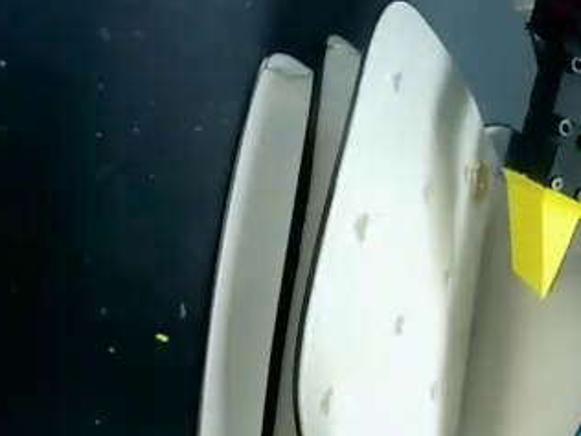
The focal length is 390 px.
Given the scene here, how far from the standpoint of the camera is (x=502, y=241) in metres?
0.151

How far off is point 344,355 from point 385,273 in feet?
0.090

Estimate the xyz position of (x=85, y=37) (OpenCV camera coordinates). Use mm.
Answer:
(-63, -60, 101)

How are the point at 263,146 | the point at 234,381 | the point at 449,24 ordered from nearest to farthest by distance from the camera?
the point at 234,381
the point at 263,146
the point at 449,24

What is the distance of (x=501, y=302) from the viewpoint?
144mm

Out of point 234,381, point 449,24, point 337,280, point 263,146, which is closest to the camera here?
point 337,280

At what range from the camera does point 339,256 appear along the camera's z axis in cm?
9.7

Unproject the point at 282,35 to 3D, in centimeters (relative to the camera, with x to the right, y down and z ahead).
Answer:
(-0.5, -7.9, 15.4)

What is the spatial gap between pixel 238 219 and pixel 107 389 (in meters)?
0.066

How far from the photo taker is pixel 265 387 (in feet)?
0.398

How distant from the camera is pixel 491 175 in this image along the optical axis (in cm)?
16.4

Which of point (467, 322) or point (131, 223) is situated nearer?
point (131, 223)

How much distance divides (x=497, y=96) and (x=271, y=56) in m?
0.285

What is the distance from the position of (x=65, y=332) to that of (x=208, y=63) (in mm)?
97

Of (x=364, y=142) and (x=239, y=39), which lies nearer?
(x=364, y=142)

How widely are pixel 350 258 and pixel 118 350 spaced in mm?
68

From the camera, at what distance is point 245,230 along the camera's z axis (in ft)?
0.422

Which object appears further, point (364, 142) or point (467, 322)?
point (467, 322)

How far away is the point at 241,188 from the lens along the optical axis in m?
0.131

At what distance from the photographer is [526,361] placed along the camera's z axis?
0.125 meters

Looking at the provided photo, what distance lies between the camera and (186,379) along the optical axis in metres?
0.108

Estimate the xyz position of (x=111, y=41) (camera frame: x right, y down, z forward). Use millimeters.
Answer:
(-56, -60, 107)

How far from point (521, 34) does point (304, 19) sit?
53.1 cm
